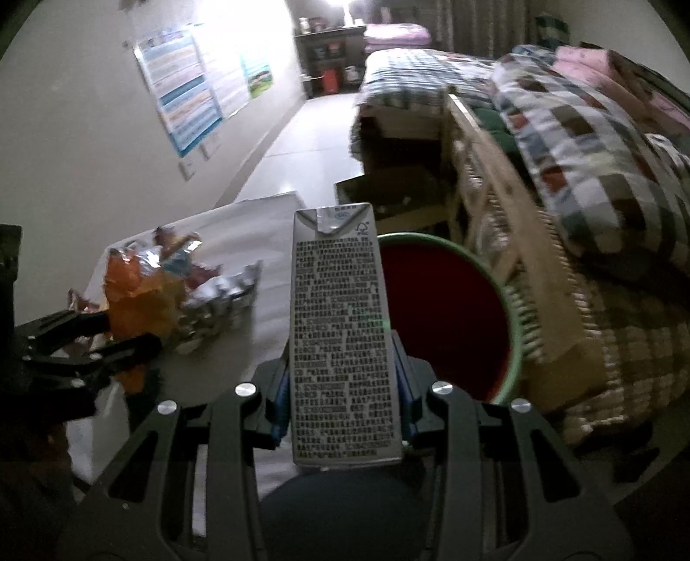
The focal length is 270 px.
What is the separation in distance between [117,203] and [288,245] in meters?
0.711

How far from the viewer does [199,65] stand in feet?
2.641

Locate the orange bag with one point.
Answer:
[135, 294]

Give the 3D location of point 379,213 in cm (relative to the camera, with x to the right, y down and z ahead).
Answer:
(11.1, -21.3, 83.7)

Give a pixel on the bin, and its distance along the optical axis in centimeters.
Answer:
(516, 346), 22.0 centimeters

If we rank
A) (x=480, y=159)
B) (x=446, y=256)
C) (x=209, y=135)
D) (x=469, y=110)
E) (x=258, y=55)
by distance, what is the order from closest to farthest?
(x=446, y=256) → (x=480, y=159) → (x=469, y=110) → (x=209, y=135) → (x=258, y=55)

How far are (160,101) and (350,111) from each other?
5.095 ft

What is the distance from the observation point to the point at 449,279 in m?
0.324

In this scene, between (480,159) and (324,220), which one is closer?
(324,220)

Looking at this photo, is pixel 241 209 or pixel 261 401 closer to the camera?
pixel 261 401

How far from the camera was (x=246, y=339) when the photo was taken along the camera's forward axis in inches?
11.85

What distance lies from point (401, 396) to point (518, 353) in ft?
0.661

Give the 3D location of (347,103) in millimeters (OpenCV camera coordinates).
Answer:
(26, -1545, 1998)

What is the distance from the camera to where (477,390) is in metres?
0.272

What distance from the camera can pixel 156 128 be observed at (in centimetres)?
70.1

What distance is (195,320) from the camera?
0.276 meters

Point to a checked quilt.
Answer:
(586, 162)

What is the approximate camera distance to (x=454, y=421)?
0.202ft

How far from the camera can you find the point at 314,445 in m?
0.075

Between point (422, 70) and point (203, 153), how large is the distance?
106.6cm
